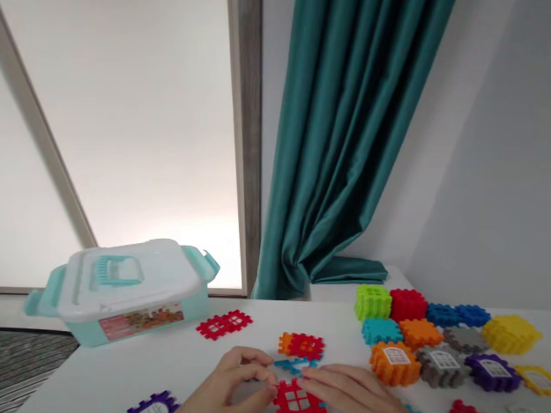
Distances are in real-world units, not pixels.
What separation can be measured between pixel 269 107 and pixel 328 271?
31.52 inches

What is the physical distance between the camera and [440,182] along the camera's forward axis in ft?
3.38

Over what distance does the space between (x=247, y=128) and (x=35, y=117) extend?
28.98 inches

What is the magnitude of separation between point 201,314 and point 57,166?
1.08 m

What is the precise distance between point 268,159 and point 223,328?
760 mm

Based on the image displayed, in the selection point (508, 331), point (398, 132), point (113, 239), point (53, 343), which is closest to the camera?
point (508, 331)

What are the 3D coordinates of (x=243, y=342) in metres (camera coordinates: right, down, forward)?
(-0.054, 0.297, 0.415)

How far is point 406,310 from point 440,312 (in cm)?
8.7

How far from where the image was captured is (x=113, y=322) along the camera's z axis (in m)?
0.39

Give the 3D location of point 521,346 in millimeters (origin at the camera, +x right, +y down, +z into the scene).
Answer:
(384, 288, 385)

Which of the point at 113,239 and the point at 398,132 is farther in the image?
the point at 113,239

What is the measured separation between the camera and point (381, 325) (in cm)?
41.0

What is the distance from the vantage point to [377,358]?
344 millimetres

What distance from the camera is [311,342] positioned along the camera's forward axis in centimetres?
40.9

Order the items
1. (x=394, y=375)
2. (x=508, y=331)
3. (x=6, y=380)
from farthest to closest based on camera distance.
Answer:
1. (x=6, y=380)
2. (x=508, y=331)
3. (x=394, y=375)

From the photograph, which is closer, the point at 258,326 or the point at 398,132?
the point at 258,326

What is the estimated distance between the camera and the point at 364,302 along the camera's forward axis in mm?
454

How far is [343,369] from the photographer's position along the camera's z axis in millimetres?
265

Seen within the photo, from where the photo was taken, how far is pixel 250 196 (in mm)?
1072

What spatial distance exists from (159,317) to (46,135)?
1.08 meters

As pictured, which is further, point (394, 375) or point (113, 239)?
point (113, 239)

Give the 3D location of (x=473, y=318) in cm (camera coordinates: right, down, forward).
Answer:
(35.9, 27.1, 46.1)

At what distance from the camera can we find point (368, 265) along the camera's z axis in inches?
44.19
